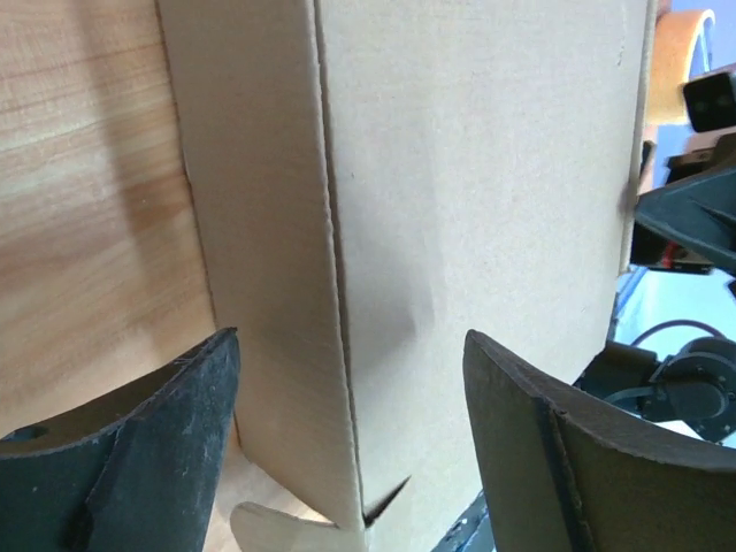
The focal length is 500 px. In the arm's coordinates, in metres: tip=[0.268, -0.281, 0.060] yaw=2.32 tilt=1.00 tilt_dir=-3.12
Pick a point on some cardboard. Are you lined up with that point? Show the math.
Cardboard: at (412, 131)
Going straight down, the gripper lands at: (350, 339)
Offset right in the image: about 0.011 m
Offset up in the image: about 0.061 m
Image right, in the arm's axes = (cos(yaw), sin(yaw)) = (cos(2.32), sin(2.32)) = (-0.681, 0.732)
Image up, in the arm's axes = (-sin(yaw), cos(yaw)) = (-0.732, -0.681)
Move = offset right * image right + offset up * image up = 0.011 * (-0.681, 0.732) + 0.061 * (-0.732, -0.681) = (-0.052, -0.033) m
New position = tip + move = (0.268, -0.281) + (-0.052, -0.033) = (0.216, -0.314) m
Distance to move = sqrt((-0.052)^2 + (-0.033)^2) = 0.062 m
Lined up (within 0.02 m)? 0.062 >= 0.02, so no
